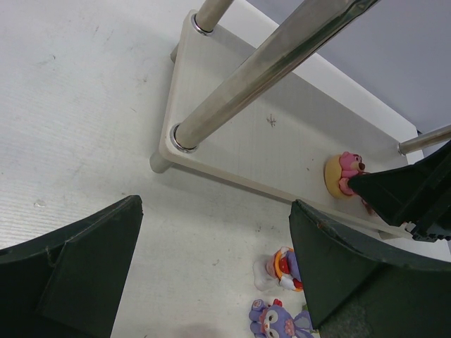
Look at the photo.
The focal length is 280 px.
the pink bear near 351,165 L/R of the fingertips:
right
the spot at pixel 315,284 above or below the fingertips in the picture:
below
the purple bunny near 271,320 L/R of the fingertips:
right
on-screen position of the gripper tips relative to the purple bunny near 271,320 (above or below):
above
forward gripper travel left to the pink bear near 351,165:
15.1 centimeters
